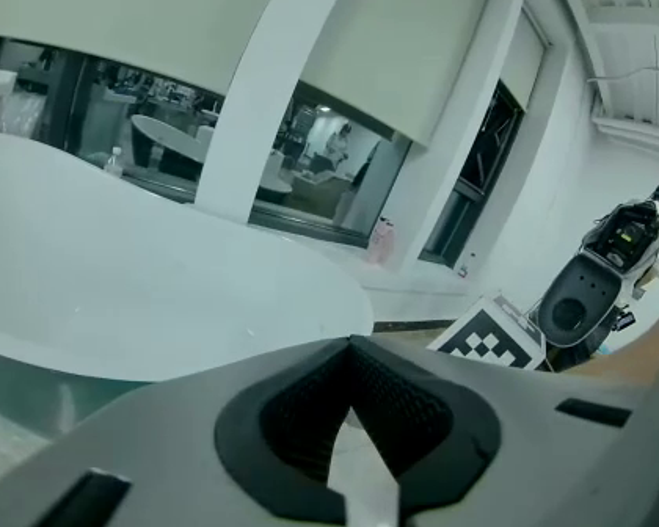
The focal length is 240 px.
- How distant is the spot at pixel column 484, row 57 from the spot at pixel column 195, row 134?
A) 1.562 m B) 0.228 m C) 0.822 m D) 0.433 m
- A)
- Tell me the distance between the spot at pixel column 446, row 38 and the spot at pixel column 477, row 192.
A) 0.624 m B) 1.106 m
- B)
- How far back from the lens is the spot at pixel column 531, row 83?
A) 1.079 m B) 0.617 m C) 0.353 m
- A)
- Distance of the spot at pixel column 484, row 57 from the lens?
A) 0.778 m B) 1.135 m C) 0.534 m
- A)
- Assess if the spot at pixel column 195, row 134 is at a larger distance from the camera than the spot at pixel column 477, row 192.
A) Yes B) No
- B)
